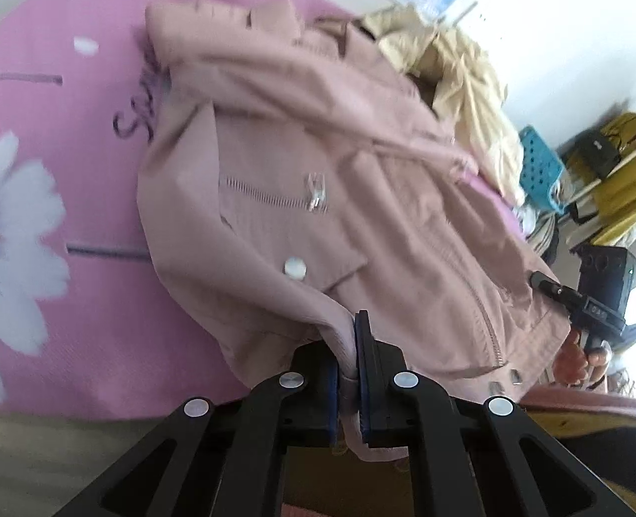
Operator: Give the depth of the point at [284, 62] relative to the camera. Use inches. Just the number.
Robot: 8.3
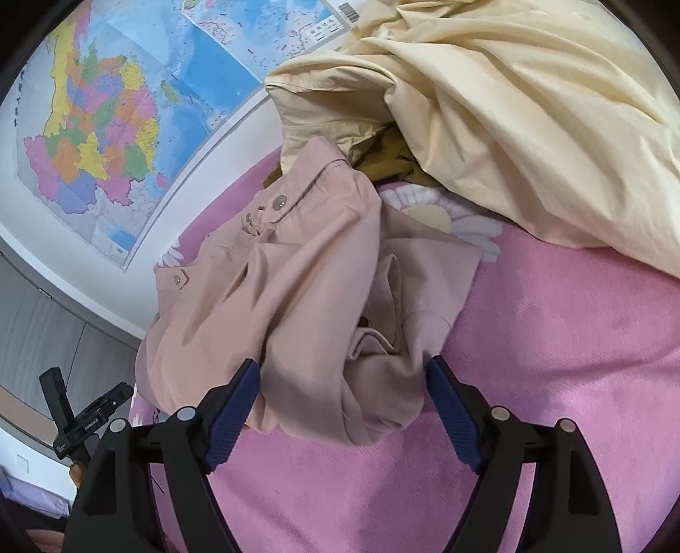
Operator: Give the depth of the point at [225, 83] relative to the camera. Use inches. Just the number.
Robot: 9.1
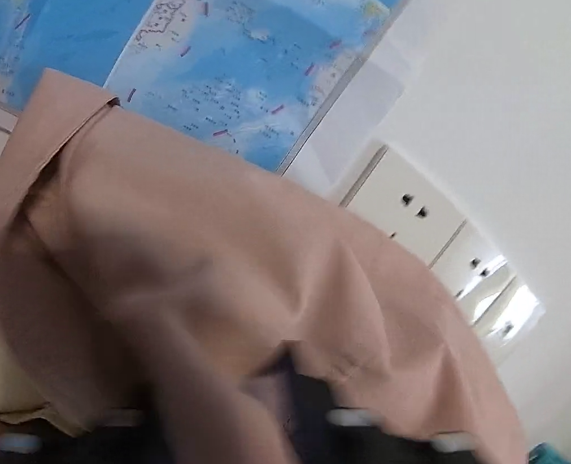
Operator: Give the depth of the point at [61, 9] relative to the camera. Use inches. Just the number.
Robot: 6.8
